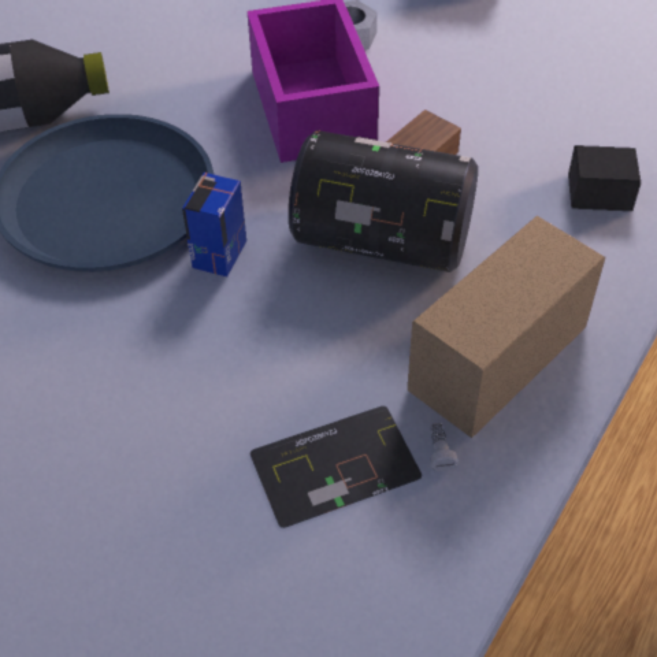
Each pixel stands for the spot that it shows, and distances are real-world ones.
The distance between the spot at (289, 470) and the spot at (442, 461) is 9 centimetres.
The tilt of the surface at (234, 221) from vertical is 0°.
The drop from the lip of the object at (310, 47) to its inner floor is 5 centimetres.
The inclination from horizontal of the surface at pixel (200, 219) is 89°.
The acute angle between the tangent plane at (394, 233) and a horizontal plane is 75°.
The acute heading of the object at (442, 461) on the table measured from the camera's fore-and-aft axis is 5°.
